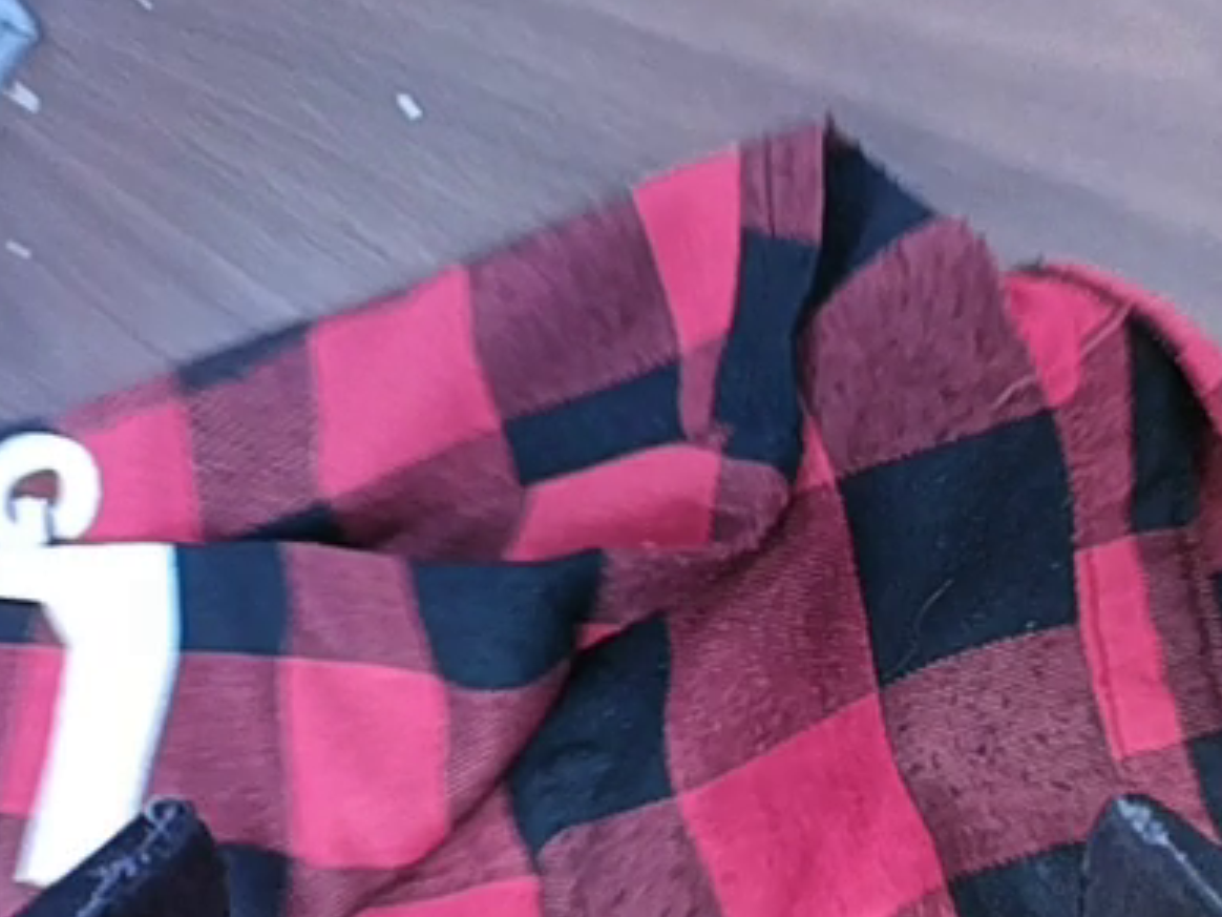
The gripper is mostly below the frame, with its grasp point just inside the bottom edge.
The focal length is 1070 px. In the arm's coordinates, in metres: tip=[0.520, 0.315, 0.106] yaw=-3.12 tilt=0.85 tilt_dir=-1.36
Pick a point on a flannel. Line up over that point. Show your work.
Flannel: at (666, 622)
Where the gripper would land: (753, 824)
Offset right in the picture ≈ -0.014 m
Offset up in the picture ≈ 0.036 m
Picture right, in the arm's axes = (cos(yaw), sin(yaw)) = (cos(-3.12), sin(-3.12)) = (-1.000, -0.022)
Picture up, in the arm's axes = (-sin(yaw), cos(yaw)) = (0.022, -1.000)
Move = offset right * picture right + offset up * picture up = -0.014 * (-1.000, -0.022) + 0.036 * (0.022, -1.000) = (0.015, -0.036) m
Goal = tip + move = (0.520, 0.315) + (0.015, -0.036) = (0.535, 0.279) m
Length of the move = sqrt(0.015^2 + (-0.036)^2) = 0.039 m
Already lined up (within 0.02 m)? 0.039 >= 0.02, so no
